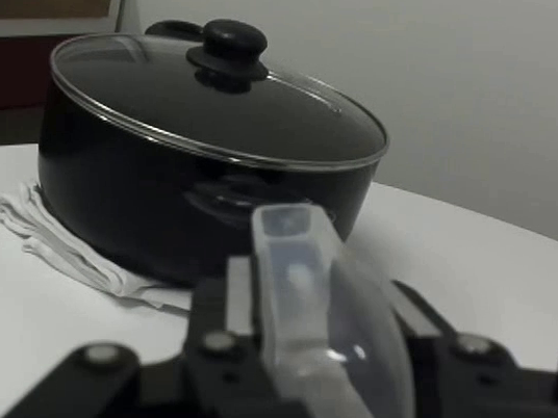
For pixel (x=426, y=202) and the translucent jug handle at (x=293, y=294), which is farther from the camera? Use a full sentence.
Of pixel (x=426, y=202) and the translucent jug handle at (x=293, y=294), the one farther from the camera is pixel (x=426, y=202).

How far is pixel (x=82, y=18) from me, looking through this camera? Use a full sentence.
Relative to the camera, pixel (x=82, y=18) sits at a depth of 113.1 cm.

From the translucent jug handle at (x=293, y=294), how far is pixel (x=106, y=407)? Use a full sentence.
The segment joining the translucent jug handle at (x=293, y=294) and pixel (x=106, y=407) has a length of 6.2 cm.

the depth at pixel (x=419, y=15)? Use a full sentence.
Pixel (x=419, y=15) appears at a camera distance of 94.5 cm.

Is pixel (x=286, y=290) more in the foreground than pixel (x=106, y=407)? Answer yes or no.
No.

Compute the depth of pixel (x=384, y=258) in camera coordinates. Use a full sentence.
The depth of pixel (x=384, y=258) is 63.6 cm.

